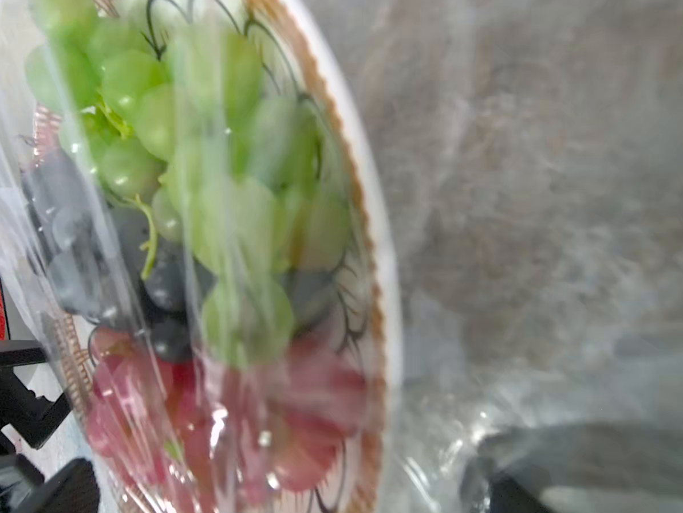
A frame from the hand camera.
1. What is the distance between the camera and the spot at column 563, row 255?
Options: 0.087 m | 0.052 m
0.087 m
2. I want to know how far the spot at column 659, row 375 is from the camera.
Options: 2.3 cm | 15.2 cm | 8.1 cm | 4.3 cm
8.1 cm
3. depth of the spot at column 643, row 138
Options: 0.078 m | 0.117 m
0.078 m
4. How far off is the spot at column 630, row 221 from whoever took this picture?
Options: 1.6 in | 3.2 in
3.2 in
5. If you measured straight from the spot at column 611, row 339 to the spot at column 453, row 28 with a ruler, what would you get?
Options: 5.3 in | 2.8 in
2.8 in
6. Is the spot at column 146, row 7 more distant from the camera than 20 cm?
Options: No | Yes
No
